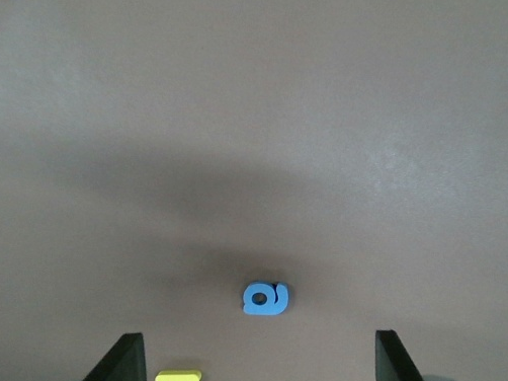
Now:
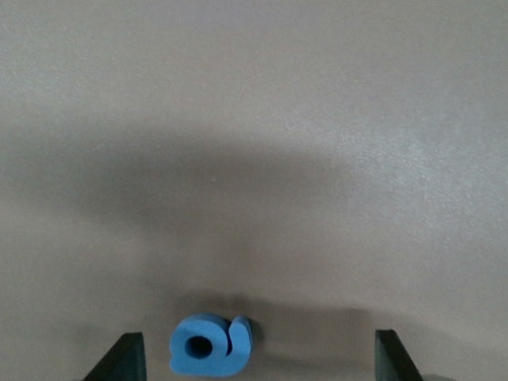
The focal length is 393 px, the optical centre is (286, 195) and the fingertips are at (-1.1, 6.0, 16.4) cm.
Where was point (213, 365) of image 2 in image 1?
[267, 308]
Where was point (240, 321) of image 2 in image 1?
[282, 284]
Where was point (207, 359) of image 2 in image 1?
[264, 305]
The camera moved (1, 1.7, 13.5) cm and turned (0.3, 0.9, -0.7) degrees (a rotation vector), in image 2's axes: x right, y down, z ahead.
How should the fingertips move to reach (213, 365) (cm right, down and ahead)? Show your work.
Match in image 1: (267, 308)
Lens distortion: small
With the camera's turn undone = (267, 308) rotated by (-0.3, -0.9, 0.7) degrees = (259, 310)
Disparity in y = 310 - 365 = -55 px
Pixels from centre = 310 - 195 = 115 px
Depth = (focal length * move down - pixels from centre * move ahead) / disparity = (393 * 1.7 - 115 * 13.5) / (-55) = (668.1 - 1552.5) / (-55) = -884.4 / (-55) = 16.1 cm
Right of the camera = (x - centre x) * depth / focal length = (213 - 286) * 16.1 / 393 = -3.0 cm
Down from the camera = (y - centre y) * depth / focal length = (365 - 195) * 16.1 / 393 = 7.0 cm
From the fingertips = (right, down, depth) - fingertips = (-3.0, 7.0, 16.1) - (-1.1, 6.0, 16.4) = (-1.9, 1.0, -0.3) cm
If I closed now, would that point be between the fingertips? yes
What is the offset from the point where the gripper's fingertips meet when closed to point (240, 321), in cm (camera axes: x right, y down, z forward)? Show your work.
Match in image 1: (282, 284)
Lens distortion: small
With the camera's turn undone = (282, 284) rotated by (-0.3, -0.9, 0.7) degrees = (275, 286)
Disparity in x = 275 - 240 = 35 px
Pixels from centre = 275 - 286 = -11 px
Depth = (focal length * move right - pixels from centre * move ahead) / disparity = (393 * 1 - (-11) * 13.5) / 35 = (393 - (-148.5)) / 35 = 541.5 / 35 = 15.5 cm
Right of the camera = (x - centre x) * depth / focal length = (240 - 286) * 15.5 / 393 = -1.8 cm
Down from the camera = (y - centre y) * depth / focal length = (321 - 195) * 15.5 / 393 = 5.0 cm
From the fingertips = (right, down, depth) - fingertips = (-1.8, 5.0, 15.5) - (-1.1, 6.0, 16.4) = (-0.7, -1.0, -0.9) cm
If I closed now, would that point be between the fingertips? maybe
